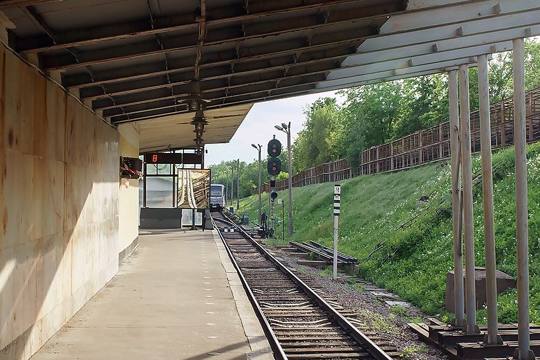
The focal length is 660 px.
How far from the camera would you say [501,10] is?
7.57 m

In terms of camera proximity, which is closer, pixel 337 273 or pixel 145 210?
pixel 337 273

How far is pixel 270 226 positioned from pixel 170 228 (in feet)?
17.9

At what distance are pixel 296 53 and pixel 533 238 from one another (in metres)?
7.06

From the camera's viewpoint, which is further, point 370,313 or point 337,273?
point 337,273

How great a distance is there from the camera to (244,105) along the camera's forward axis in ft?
48.8

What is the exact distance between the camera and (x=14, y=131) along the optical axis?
665 cm

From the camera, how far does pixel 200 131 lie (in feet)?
44.0

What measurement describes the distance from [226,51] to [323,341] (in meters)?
4.45

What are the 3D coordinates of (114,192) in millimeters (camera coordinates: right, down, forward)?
(-3606, 297, 15324)

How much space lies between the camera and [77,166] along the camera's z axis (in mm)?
10296

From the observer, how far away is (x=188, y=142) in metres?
27.4

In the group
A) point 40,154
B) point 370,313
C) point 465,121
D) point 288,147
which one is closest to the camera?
point 40,154

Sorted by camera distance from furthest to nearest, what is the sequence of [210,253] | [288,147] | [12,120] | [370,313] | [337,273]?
[288,147]
[210,253]
[337,273]
[370,313]
[12,120]

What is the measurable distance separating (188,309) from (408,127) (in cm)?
4079

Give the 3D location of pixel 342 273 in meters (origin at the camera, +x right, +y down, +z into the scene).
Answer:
(2.02, 2.59, 18.41)

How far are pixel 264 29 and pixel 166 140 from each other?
59.7 ft

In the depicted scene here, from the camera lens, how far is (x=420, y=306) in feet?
42.0

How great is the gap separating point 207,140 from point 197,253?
5.47 metres

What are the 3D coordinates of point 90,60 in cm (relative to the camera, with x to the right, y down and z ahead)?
(-220, -146, 811)

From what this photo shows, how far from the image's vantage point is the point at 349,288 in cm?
1534

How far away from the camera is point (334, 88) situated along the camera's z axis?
42.2 feet

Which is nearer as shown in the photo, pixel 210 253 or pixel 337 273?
pixel 337 273
